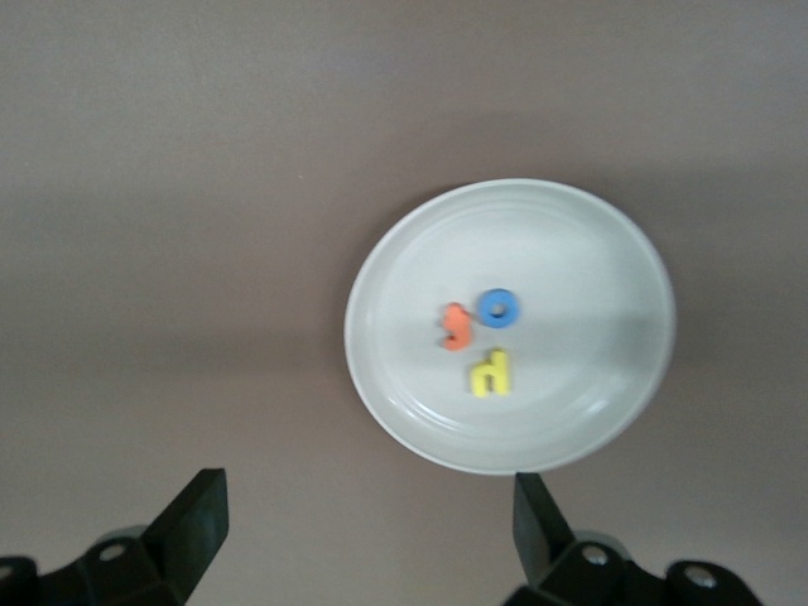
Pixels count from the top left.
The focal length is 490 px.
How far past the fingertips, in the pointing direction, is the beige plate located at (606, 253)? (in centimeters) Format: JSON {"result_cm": 13.4}
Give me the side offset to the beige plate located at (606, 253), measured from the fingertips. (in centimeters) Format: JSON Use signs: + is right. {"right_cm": 13.1}
